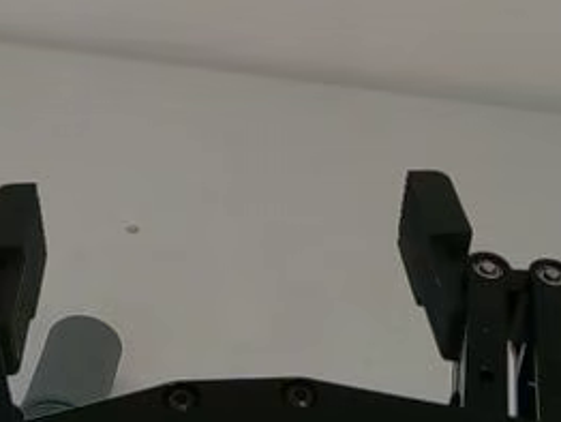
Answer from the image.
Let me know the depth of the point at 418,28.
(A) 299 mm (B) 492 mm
B
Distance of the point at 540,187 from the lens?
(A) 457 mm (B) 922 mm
A
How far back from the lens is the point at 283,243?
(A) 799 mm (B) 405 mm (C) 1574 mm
B
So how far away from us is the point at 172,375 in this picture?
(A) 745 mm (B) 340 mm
B
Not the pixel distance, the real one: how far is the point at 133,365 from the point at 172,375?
16 mm
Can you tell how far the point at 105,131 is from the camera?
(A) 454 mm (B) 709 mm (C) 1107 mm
A
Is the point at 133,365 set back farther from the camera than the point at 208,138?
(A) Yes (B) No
B
